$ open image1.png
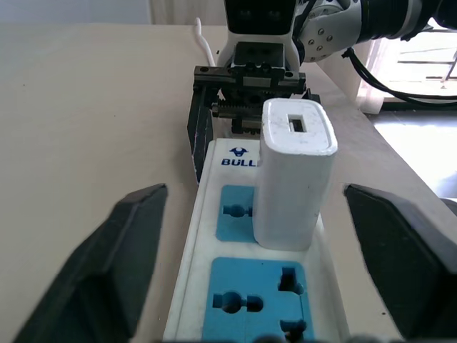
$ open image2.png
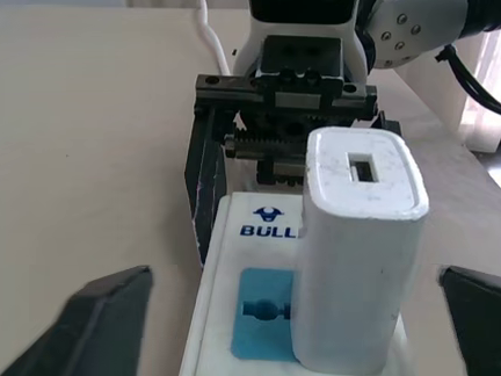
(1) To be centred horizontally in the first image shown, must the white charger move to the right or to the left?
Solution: left
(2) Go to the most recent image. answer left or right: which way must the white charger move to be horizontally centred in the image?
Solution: left
